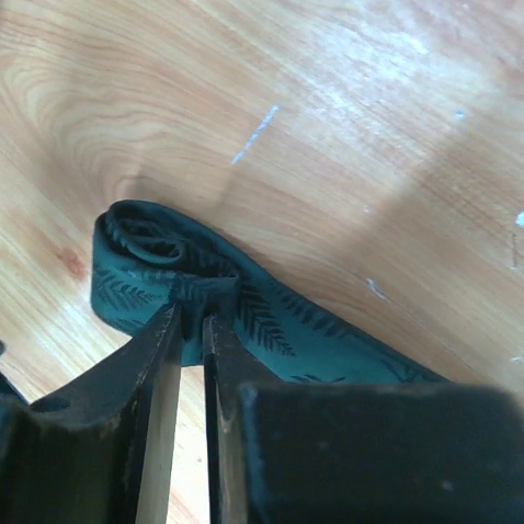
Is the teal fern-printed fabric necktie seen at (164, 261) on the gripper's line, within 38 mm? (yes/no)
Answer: Yes.
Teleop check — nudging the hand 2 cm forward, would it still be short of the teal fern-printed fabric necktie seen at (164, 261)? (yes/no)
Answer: No.
